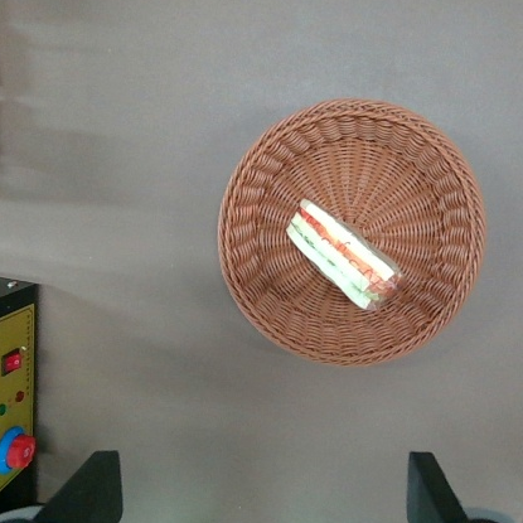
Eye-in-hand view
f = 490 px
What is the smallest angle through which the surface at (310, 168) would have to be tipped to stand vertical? approximately 84°
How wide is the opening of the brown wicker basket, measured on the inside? approximately 0.275 meters
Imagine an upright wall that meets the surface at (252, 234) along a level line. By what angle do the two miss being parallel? approximately 46°
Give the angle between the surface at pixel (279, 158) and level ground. approximately 50°
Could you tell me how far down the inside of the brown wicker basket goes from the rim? approximately 0.045 meters
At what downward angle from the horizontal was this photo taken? approximately 78°
